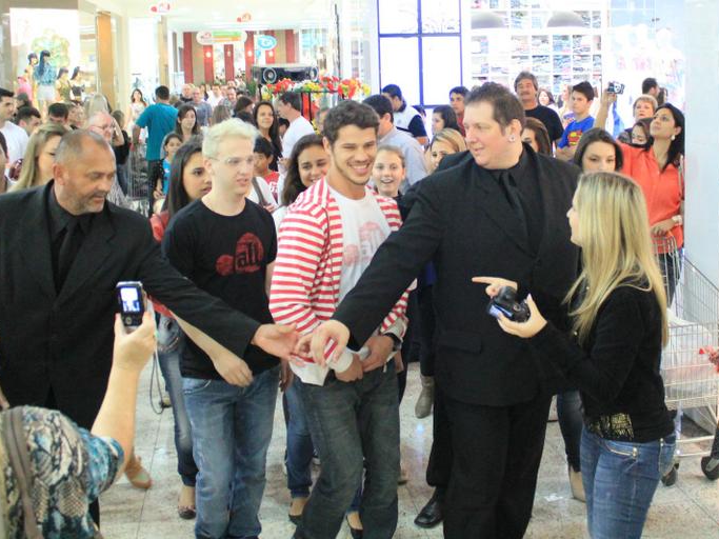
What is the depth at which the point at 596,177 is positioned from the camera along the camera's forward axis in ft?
9.79

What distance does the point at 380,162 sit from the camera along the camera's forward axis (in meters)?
5.03

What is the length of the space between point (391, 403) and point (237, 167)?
1047mm

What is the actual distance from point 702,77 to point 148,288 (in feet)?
11.7

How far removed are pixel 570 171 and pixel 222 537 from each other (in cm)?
194

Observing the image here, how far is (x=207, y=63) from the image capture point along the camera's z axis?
50646 mm

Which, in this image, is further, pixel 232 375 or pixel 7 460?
pixel 232 375

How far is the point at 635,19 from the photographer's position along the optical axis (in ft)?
42.8

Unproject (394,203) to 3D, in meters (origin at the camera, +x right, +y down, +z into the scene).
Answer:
(0.13, -0.25, 3.67)

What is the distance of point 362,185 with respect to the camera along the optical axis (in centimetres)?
351

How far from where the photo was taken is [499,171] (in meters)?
3.43

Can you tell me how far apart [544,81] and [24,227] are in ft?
52.4

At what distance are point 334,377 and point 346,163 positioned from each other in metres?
0.76

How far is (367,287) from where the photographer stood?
326 cm

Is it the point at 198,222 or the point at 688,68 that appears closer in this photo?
the point at 198,222

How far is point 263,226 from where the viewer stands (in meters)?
3.78

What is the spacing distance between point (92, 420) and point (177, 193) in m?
1.30

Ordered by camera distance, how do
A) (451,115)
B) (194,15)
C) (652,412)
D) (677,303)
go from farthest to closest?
(194,15), (451,115), (677,303), (652,412)

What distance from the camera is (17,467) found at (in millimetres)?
1715

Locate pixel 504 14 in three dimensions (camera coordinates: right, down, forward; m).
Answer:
(2.66, -4.68, 17.79)

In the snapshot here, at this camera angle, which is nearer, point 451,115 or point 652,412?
point 652,412

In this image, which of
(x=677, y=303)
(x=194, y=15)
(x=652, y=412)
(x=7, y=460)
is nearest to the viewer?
(x=7, y=460)

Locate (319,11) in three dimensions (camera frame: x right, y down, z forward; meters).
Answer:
(-1.40, -9.03, 33.80)
